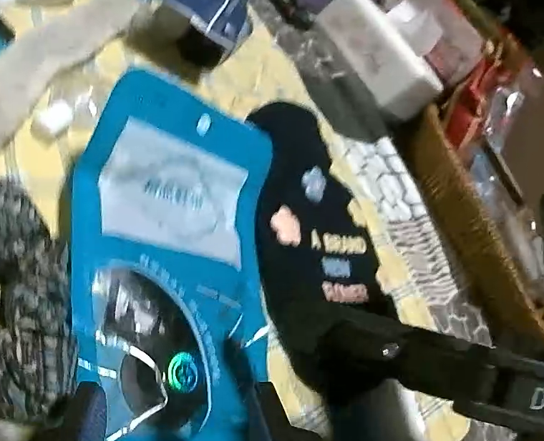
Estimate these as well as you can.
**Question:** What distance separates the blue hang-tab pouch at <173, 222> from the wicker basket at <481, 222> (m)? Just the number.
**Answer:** 0.345

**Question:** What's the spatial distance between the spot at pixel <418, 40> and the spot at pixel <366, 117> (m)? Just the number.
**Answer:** 0.146

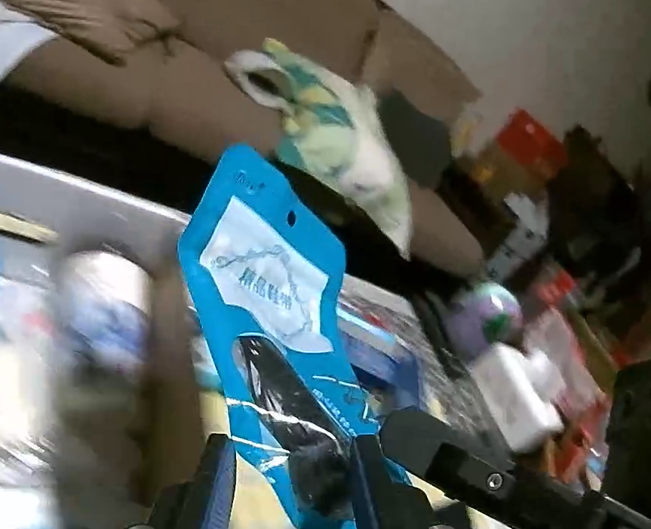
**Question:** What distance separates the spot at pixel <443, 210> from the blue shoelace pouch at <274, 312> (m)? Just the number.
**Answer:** 1.621

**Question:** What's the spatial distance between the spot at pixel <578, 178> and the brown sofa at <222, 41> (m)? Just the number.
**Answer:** 2.021

